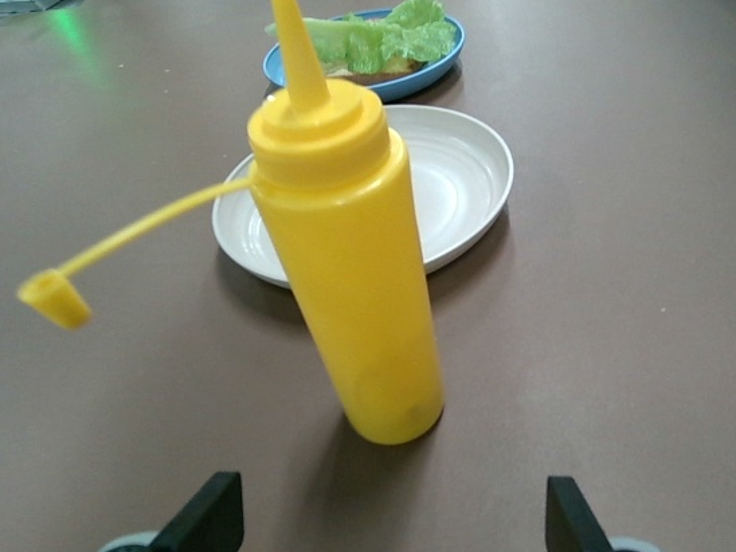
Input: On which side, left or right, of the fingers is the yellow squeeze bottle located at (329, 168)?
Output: left
